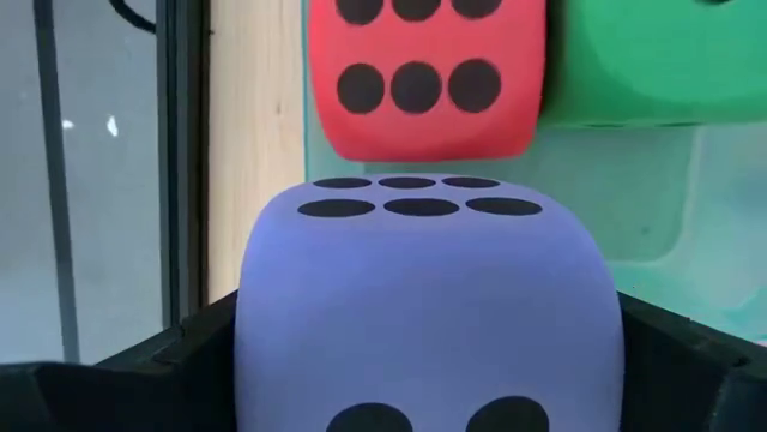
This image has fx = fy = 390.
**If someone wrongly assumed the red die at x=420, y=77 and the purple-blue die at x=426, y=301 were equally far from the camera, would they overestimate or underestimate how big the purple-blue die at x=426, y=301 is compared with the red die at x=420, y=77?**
Overestimate.

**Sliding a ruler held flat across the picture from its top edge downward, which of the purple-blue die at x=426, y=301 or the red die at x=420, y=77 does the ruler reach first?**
The red die.

